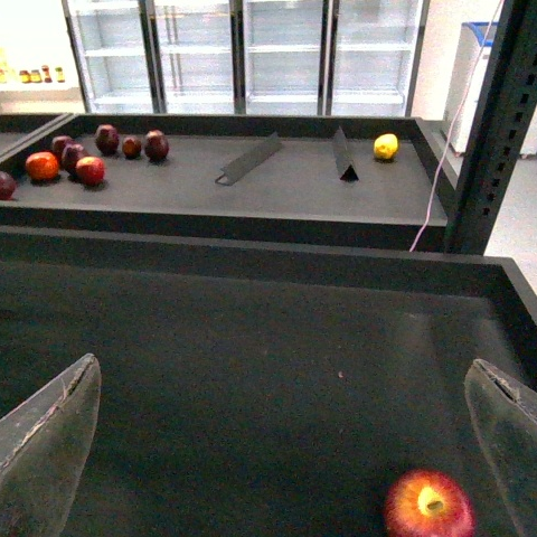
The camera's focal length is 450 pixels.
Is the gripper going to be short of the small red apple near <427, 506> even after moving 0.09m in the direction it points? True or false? True
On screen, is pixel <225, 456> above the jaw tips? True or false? False.
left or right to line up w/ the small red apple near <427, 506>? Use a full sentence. The lateral correction needed for the small red apple near <427, 506> is to the right.
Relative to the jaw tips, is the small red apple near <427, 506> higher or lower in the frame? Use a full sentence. The small red apple near <427, 506> is lower in the frame.
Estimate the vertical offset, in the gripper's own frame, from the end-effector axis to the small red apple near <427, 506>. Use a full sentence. In the gripper frame, the vertical correction needed to align with the small red apple near <427, 506> is 0.323m down.
